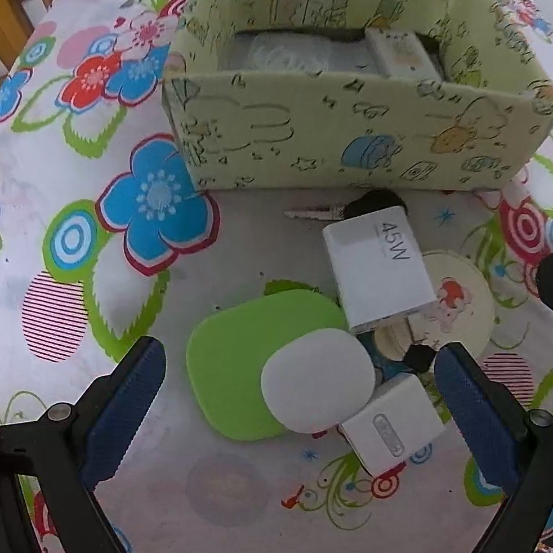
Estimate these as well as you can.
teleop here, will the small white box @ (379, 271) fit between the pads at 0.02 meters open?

no

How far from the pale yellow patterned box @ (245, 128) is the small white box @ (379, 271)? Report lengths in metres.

0.092

